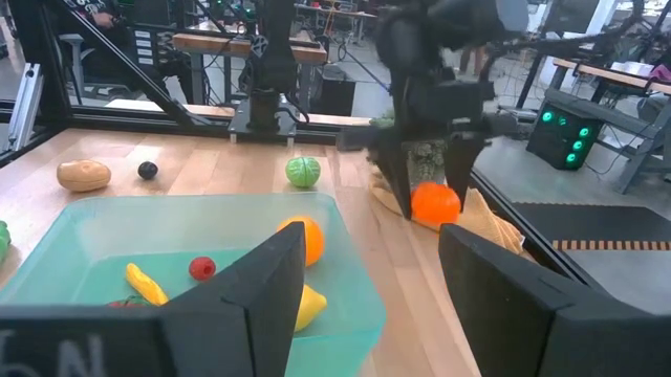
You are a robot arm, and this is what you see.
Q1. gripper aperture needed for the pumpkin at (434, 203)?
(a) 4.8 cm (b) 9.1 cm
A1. (a) 4.8 cm

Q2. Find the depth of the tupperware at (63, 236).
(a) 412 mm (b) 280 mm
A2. (b) 280 mm

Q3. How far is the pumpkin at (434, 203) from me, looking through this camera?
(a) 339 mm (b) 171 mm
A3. (a) 339 mm

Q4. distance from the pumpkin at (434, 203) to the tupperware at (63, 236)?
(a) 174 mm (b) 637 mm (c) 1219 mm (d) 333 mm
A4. (d) 333 mm

